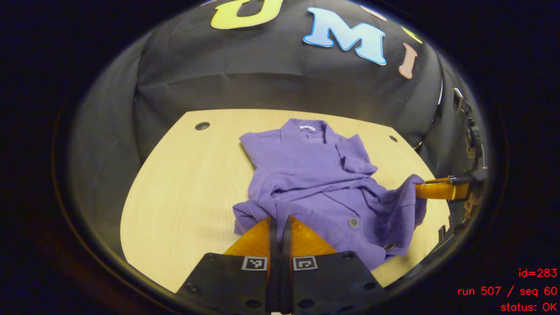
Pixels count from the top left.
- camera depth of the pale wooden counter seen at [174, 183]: 279 mm
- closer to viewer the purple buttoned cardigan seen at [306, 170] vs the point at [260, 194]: The point at [260, 194]
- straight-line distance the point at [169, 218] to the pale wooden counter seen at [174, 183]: 108 mm
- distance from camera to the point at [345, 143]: 392 mm
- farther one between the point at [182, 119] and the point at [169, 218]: The point at [182, 119]
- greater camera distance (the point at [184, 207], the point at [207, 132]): The point at [207, 132]
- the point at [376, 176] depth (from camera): 364 mm
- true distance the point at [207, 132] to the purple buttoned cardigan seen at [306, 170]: 381 mm
